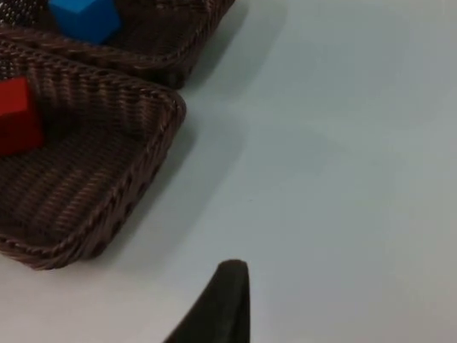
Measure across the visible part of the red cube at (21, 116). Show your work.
Actual size ≈ 7.2 cm
Edge pixels: (21, 77), (21, 151)
Size in pixels = 151 - 77 = 74 px
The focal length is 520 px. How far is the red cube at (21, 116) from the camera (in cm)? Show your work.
Depth = focal length * actual size / size in pixels = 520 * 7.2 / 74 = 50.6 cm
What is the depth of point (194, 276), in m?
0.431
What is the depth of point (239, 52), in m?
0.614
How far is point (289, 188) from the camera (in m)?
0.481
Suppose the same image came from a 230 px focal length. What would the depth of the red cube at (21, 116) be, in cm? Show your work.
Depth = focal length * actual size / size in pixels = 230 * 7.2 / 74 = 22.4 cm
